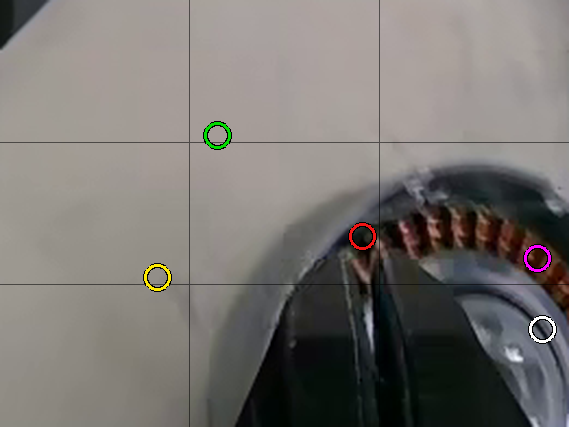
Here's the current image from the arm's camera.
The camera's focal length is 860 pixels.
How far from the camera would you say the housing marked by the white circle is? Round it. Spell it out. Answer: fifteen centimetres
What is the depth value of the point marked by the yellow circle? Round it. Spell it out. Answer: fifteen centimetres
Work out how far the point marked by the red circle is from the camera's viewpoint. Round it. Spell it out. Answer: sixteen centimetres
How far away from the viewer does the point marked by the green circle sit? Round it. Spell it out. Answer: sixteen centimetres
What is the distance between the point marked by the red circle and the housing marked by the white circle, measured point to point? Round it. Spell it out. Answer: four centimetres
